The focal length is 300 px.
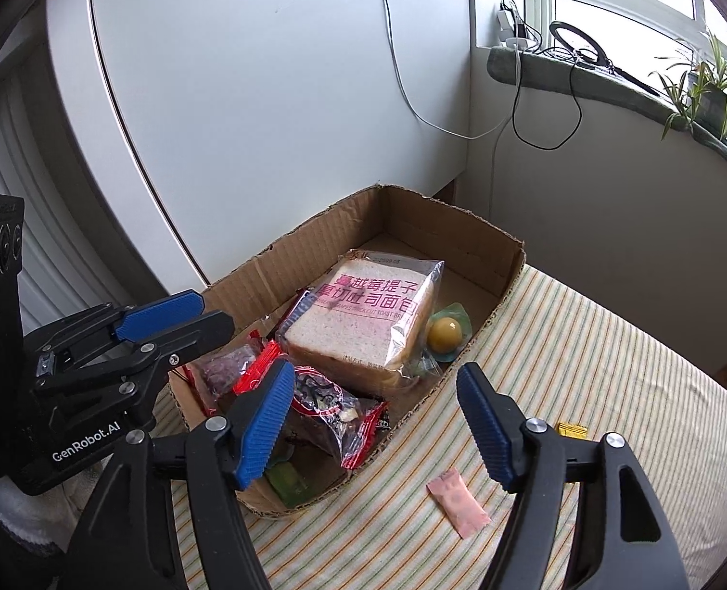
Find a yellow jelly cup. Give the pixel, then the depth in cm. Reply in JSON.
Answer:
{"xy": [444, 334], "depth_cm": 21.2}

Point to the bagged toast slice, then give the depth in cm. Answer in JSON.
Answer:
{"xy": [366, 322], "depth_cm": 19.2}

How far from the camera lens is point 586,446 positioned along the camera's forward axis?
6.1cm

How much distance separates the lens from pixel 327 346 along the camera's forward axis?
182mm

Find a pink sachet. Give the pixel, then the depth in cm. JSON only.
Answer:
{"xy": [457, 503], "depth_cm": 14.9}

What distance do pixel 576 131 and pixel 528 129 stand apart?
0.347 feet

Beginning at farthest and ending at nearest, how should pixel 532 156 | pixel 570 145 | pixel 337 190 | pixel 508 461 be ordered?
pixel 532 156
pixel 570 145
pixel 337 190
pixel 508 461

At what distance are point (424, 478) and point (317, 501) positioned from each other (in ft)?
0.28

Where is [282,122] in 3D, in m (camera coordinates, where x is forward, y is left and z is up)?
(0.267, 0.087, 0.182)

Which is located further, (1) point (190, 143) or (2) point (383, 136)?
(2) point (383, 136)

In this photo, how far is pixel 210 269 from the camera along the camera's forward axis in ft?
0.94

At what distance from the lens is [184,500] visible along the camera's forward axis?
16.0cm

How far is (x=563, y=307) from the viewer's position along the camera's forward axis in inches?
9.24

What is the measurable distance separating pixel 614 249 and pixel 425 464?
625 mm

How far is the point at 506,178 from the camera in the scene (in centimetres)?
57.5

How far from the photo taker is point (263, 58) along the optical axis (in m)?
0.21

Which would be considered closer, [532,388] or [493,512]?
[493,512]

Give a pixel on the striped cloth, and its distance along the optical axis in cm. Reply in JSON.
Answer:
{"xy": [588, 350], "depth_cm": 20.3}

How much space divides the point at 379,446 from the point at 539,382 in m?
0.15

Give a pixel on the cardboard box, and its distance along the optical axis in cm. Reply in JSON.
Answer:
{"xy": [448, 226], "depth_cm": 25.9}

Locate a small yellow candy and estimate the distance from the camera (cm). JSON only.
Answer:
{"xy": [571, 429], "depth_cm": 16.5}

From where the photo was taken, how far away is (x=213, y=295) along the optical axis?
0.719 ft

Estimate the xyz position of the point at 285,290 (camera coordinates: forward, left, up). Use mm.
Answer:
(271, 73, 4)
